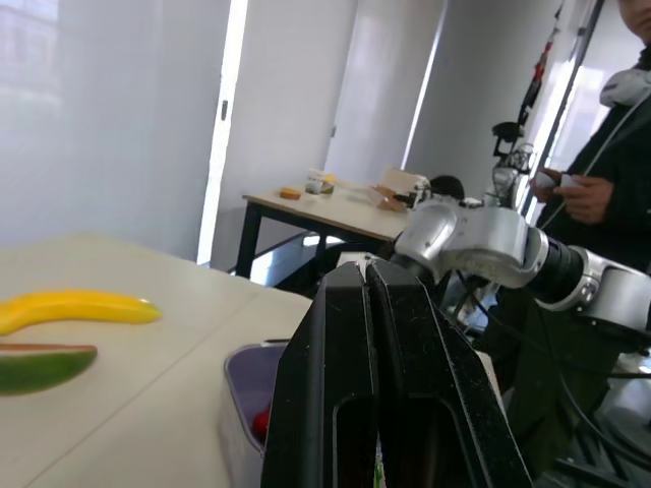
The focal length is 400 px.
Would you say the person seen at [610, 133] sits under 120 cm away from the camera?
Yep.
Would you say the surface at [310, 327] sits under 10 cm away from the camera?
Yep.
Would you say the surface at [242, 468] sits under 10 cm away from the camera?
Nope.
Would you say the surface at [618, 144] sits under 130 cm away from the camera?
Yep.
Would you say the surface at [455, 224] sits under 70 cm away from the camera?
Yep.
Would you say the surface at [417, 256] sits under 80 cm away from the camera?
Yep.
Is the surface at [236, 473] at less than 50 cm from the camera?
Yep.
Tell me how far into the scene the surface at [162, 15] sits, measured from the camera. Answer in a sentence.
From the viewpoint of this photo, the surface at [162, 15] is 93.3 cm away.
